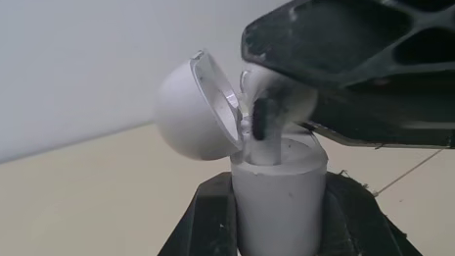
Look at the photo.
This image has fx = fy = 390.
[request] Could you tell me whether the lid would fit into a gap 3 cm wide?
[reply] Yes
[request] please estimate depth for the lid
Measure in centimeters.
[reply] Maybe 7.1 cm.
